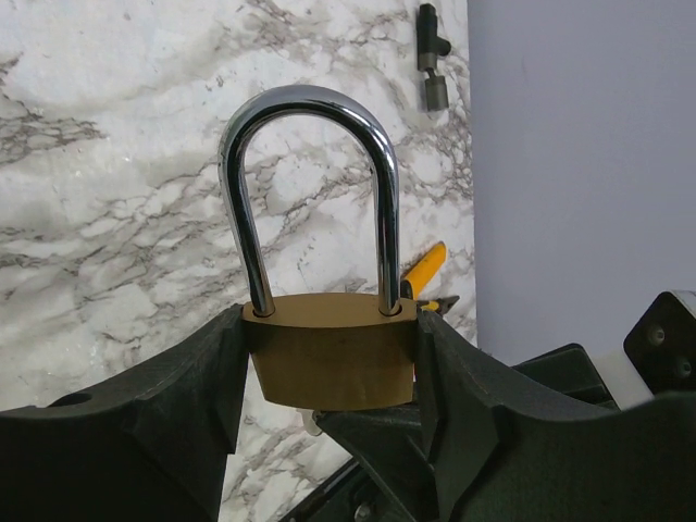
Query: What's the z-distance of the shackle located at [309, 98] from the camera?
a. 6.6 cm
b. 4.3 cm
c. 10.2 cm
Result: c. 10.2 cm
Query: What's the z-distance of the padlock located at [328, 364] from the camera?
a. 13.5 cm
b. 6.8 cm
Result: a. 13.5 cm
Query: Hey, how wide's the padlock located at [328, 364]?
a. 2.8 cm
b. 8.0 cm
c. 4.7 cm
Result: c. 4.7 cm
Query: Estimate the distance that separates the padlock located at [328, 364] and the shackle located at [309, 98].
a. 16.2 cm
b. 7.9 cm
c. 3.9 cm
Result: b. 7.9 cm
